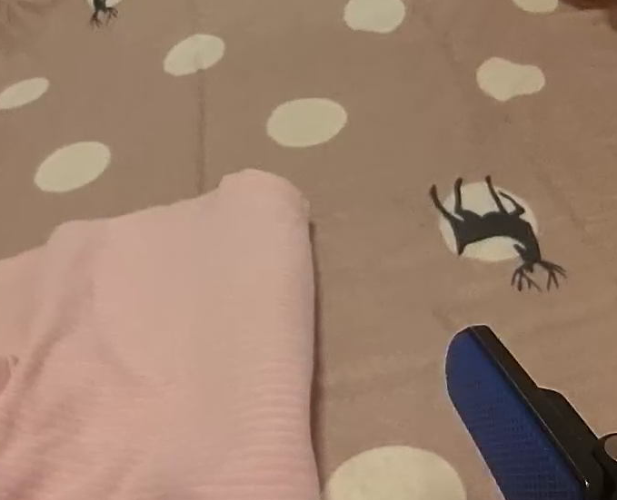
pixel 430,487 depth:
23.8 centimeters
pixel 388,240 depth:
35.4 centimeters
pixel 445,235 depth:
35.1 centimeters
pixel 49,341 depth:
29.0 centimeters
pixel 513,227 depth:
34.8 centimeters
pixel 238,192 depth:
34.0 centimeters
